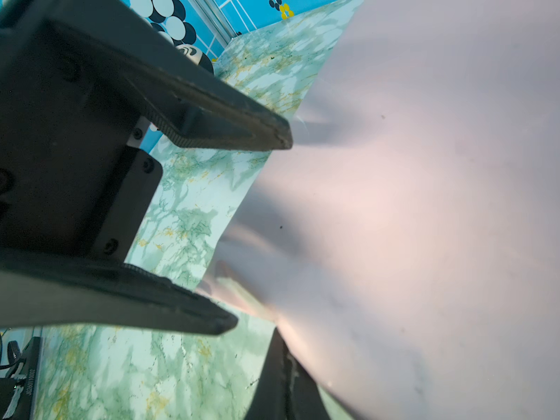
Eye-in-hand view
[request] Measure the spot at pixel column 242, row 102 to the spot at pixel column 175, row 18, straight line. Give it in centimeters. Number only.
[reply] 68.6
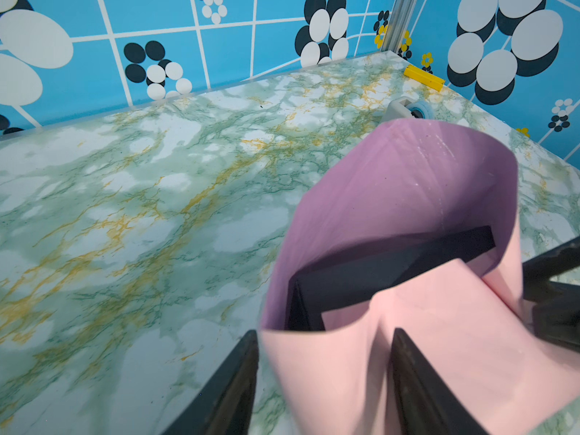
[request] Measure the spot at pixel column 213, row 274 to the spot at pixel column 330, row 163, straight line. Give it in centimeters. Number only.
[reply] 20.3
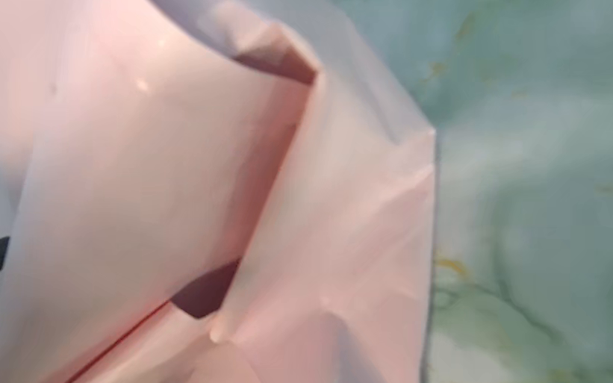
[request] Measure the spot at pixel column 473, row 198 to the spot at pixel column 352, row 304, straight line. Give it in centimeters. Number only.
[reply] 4.0
